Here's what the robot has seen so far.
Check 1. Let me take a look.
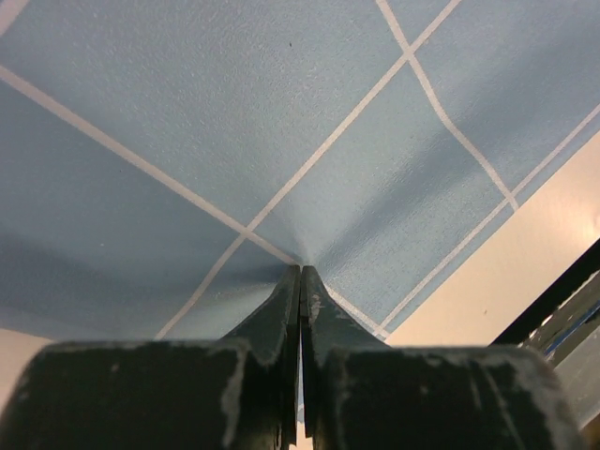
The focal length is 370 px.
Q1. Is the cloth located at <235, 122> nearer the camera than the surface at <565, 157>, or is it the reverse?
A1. That's the cloth located at <235, 122>.

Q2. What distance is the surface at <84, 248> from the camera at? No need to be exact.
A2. Somewhere near 11 centimeters.

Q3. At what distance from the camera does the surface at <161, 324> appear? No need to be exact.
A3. Roughly 13 centimeters from the viewpoint.

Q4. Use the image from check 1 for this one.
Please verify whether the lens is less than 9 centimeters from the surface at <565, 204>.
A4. No.

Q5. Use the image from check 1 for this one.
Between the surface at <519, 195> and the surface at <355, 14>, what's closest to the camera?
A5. It looks like the surface at <355, 14> is nearer.

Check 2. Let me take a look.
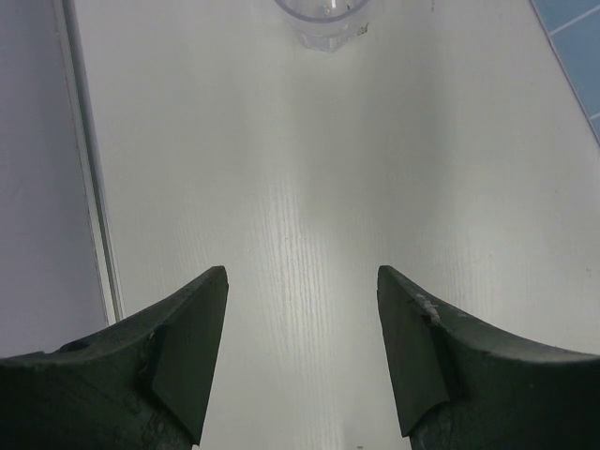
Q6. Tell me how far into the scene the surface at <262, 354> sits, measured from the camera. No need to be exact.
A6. Roughly 38 centimeters.

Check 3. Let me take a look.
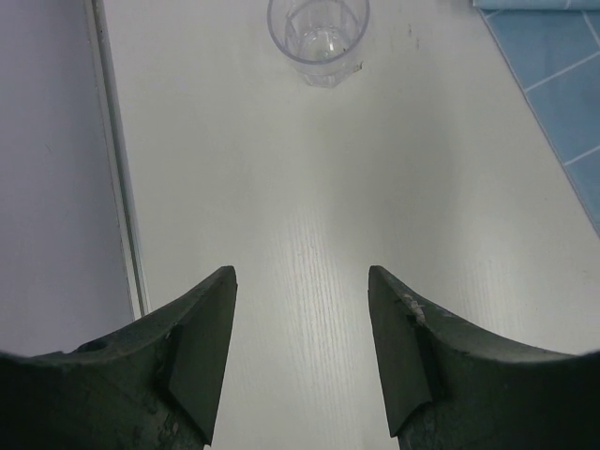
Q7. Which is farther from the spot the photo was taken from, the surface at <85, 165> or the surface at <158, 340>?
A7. The surface at <85, 165> is further.

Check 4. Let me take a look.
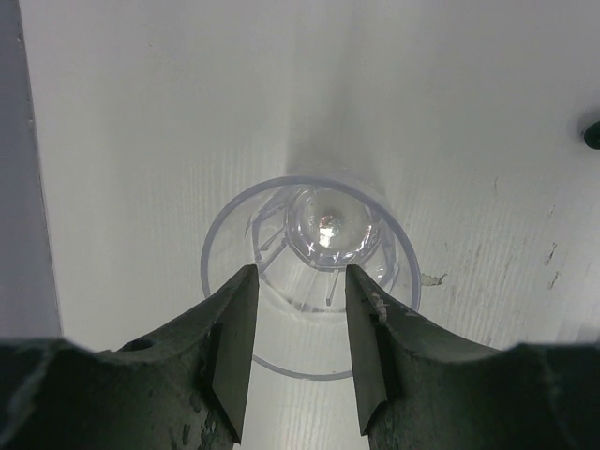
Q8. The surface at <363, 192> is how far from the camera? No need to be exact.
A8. It's about 21 centimeters away.

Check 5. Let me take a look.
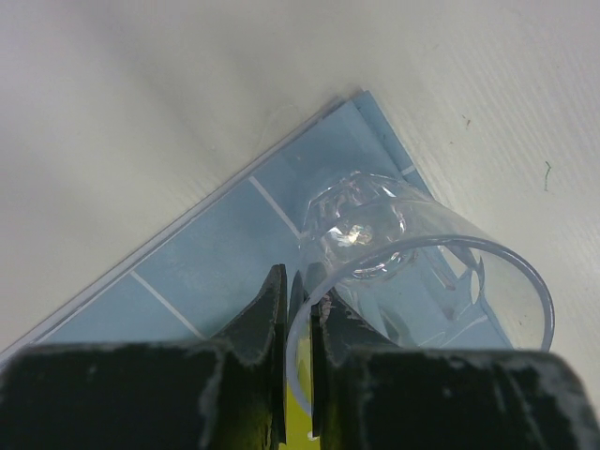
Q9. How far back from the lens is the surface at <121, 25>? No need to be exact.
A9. That's 16 centimeters.

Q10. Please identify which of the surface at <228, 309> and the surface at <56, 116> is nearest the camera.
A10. Pretty sure it's the surface at <56, 116>.

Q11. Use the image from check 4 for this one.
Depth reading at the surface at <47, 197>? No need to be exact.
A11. 26 centimeters.

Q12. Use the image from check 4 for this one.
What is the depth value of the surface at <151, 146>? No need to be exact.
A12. Estimated at 23 centimeters.

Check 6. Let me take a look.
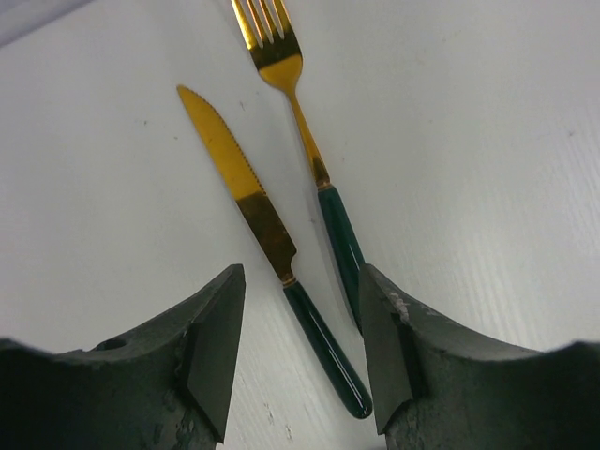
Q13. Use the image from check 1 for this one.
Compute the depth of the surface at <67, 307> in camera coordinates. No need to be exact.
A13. Its depth is about 12 centimeters.

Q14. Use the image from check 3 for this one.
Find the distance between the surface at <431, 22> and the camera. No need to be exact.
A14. Depth: 37 centimeters.

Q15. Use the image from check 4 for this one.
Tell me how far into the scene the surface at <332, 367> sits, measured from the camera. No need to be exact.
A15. Maybe 25 centimeters.

